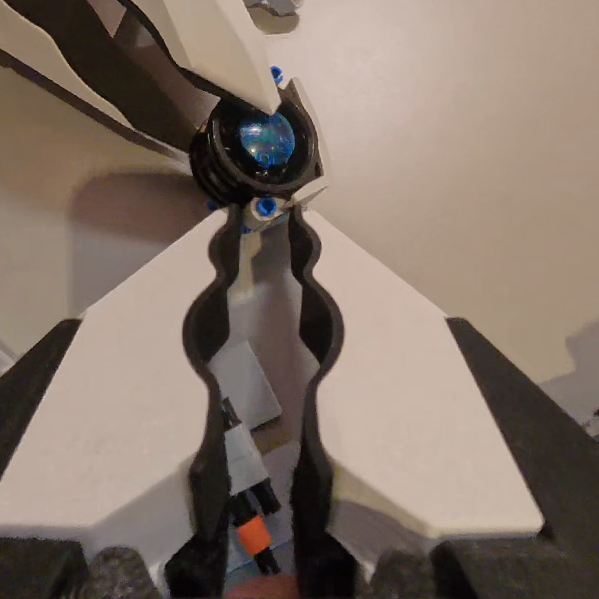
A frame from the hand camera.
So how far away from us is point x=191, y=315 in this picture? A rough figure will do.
Approx. 9 centimeters.
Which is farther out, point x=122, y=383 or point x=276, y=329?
Point x=276, y=329.
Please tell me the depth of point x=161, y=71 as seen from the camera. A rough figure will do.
Approx. 17 centimeters.
